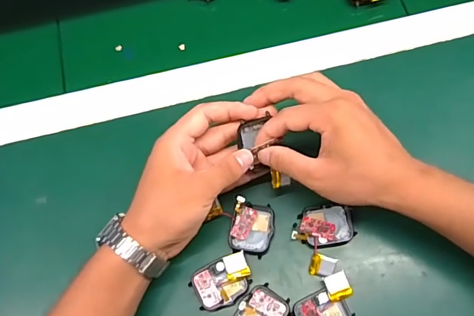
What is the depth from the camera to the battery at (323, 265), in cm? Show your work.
Edges: (310, 262), (336, 270)
Actual size across the line of sight ≈ 2.4 cm
Size in the image = √((336 − 310)² + (270 − 262)²) = 27 px
Focal length ≈ 410 px
Distance = focal length × actual size ÷ size in the image = 410 × 2.4 ÷ 27 = 36.4 cm
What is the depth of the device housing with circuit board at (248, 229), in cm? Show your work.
Edges: (245, 197), (234, 251)
Actual size across the line of sight ≈ 4.9 cm
Size in the image = √((245 − 234)² + (251 − 197)²) = 55 px
Distance = focal length × actual size ÷ size in the image = 410 × 4.9 ÷ 55 = 36.5 cm
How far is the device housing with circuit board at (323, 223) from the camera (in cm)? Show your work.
Edges: (291, 233), (353, 226)
Actual size across the line of sight ≈ 5.6 cm
Size in the image = √((353 − 291)² + (233 − 226)²) = 62 px
Distance = focal length × actual size ÷ size in the image = 410 × 5.6 ÷ 62 = 37.0 cm
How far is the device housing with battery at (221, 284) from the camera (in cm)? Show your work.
Edges: (196, 294), (251, 269)
Actual size across the line of sight ≈ 5.2 cm
Size in the image = √((251 − 196)² + (294 − 269)²) = 60 px
Distance = focal length × actual size ÷ size in the image = 410 × 5.2 ÷ 60 = 35.5 cm
